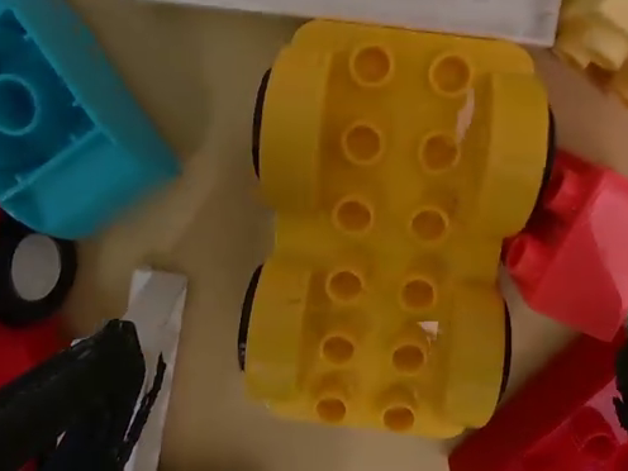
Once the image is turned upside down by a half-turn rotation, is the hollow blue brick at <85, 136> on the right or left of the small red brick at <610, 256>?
right
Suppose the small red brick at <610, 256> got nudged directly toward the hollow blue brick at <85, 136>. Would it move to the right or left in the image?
left
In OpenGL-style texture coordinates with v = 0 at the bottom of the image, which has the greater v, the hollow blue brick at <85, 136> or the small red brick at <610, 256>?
the hollow blue brick
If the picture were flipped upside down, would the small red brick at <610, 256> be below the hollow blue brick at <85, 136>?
no
